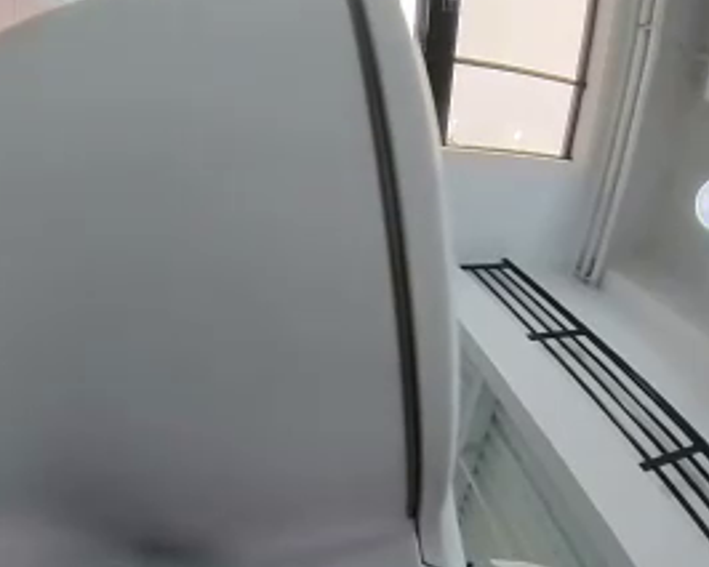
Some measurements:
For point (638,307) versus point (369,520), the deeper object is point (638,307).
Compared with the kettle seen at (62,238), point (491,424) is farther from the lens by 3.28 meters.
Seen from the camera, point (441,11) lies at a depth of 3.82 meters.
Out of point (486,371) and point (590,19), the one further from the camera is point (590,19).
